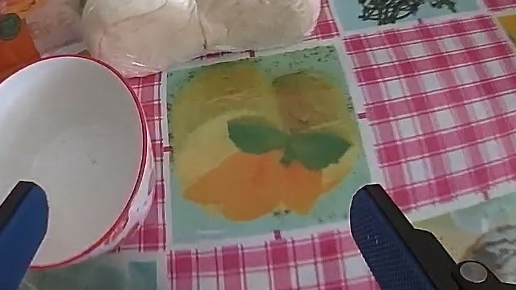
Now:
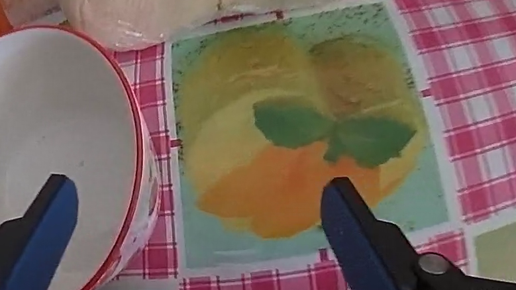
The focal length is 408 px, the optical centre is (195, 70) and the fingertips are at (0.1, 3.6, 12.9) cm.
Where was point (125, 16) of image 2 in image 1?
[133, 51]
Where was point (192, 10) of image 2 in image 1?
[184, 48]
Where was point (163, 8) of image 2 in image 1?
[162, 46]
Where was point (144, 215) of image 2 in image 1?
[141, 203]
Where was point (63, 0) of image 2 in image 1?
[85, 36]
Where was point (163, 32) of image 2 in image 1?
[160, 64]
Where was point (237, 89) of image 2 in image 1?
[215, 109]
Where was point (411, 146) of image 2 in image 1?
[347, 155]
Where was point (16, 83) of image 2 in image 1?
[46, 99]
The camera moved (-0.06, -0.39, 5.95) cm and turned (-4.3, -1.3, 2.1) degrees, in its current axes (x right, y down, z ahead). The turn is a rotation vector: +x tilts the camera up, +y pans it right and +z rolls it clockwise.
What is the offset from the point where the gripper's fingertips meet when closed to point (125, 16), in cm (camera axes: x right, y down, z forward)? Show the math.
In image 1: (133, 51)
Lens distortion: small
Without the rotation = (133, 51) rotated by (4.3, 1.3, -2.1) degrees = (141, 22)
Disparity in x = 141 - 125 = 16 px
Pixels from centre = 141 - 195 = -54 px
Depth = (focal length × move right - pixels from centre × move ahead) / disparity = (408 × (-0.06) - (-54) × 5.95) / 16 = (-24.48 - (-321.3)) / 16 = 296.82 / 16 = 18.6 cm
Right of the camera = (x - centre x) × depth / focal length = (125 - 195) × 18.6 / 408 = -3.2 cm
Down from the camera = (y - centre y) × depth / focal length = (16 - 70) × 18.6 / 408 = -2.5 cm
From the fingertips = (right, down, depth) - fingertips = (-3.2, -2.5, 18.6) - (0.1, 3.6, 12.9) = (-3.3, -6.1, 5.7) cm
Is that point where the fingertips would close? no
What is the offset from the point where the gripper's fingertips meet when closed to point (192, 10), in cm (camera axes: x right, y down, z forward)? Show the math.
In image 1: (184, 48)
Lens distortion: small
Without the rotation = (184, 48) rotated by (4.3, 1.3, -2.1) degrees = (192, 17)
Disparity in y = 17 - 10 = 7 px, too small to triangulate
Estimated depth ≈ 18.9 cm
Right of the camera = (x - centre x) × depth / focal length = (192 - 195) × 18.9 / 408 = -0.1 cm
Down from the camera = (y - centre y) × depth / focal length = (10 - 70) × 18.9 / 408 = -2.8 cm
From the fingertips = (right, down, depth) - fingertips = (-0.1, -2.8, 18.9) - (0.1, 3.6, 12.9) = (-0.2, -6.4, 6.0) cm
Is that point where the fingertips would close? no
